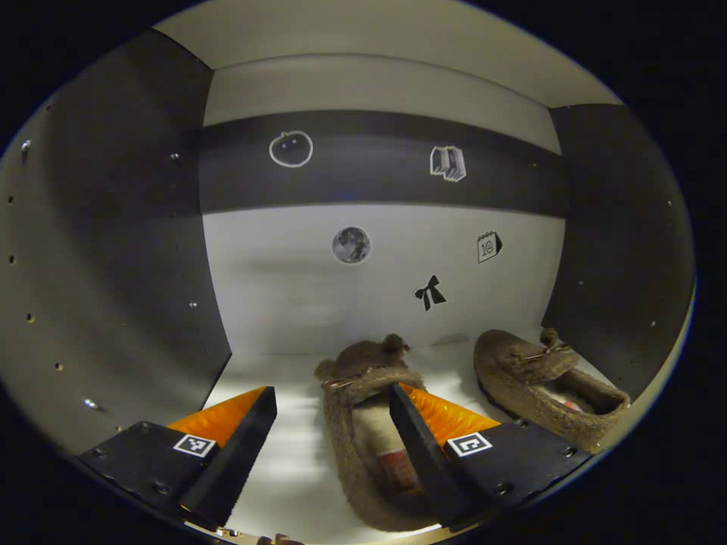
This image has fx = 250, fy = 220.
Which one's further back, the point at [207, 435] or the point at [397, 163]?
point at [397, 163]
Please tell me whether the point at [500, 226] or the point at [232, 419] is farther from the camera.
point at [500, 226]
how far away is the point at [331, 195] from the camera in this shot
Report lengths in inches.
9
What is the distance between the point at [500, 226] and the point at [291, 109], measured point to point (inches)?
11
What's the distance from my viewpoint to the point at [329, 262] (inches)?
10
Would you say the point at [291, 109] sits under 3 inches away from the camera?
No
